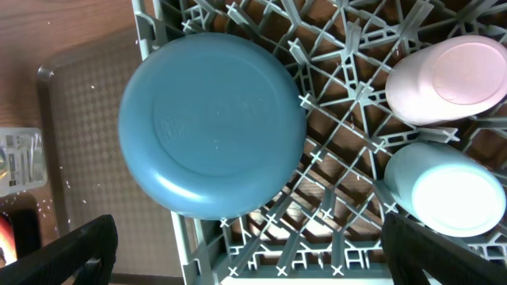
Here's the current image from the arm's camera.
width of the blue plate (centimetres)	18.0
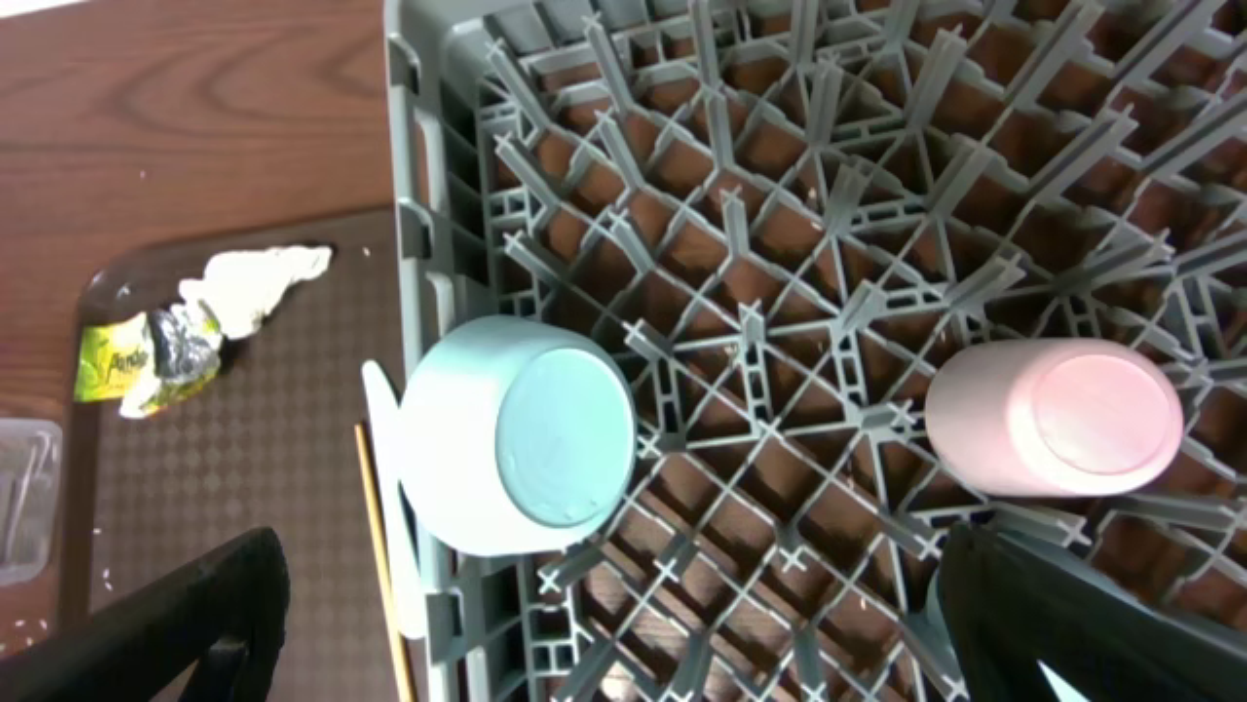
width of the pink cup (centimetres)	5.8
